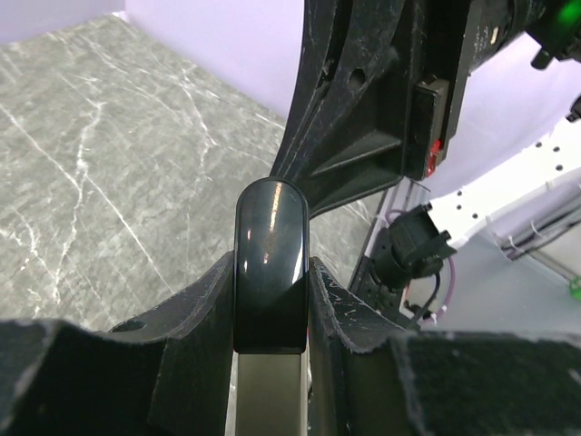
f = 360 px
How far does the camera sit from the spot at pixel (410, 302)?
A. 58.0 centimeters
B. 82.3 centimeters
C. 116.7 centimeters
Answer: A
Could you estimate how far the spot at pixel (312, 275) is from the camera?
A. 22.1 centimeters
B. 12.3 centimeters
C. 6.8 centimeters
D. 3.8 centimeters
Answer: B
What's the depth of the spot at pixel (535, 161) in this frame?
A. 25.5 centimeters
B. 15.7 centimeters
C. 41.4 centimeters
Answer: C
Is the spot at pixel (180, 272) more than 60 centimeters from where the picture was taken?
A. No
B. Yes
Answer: A
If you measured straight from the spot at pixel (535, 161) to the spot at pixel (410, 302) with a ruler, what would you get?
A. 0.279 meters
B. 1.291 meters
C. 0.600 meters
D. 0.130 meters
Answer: A
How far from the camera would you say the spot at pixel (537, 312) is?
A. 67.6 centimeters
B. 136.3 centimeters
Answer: A
